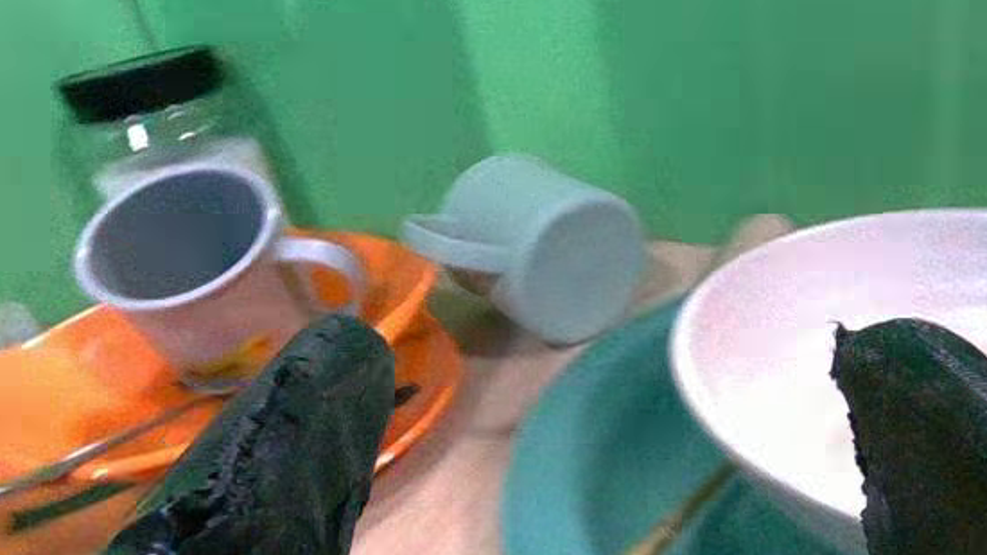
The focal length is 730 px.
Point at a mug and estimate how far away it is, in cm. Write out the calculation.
Location: (146, 241)
Edge pixels: (153, 345), (279, 203)
Size in the image = √((279 − 153)² + (345 − 203)²) = 190 px
Actual size ≈ 7.8 cm
Distance from the camera = focal length × actual size / size in the image = 730 × 7.8 / 190 = 30.0 cm
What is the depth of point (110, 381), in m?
0.326
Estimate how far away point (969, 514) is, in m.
0.071
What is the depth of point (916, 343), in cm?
8.3
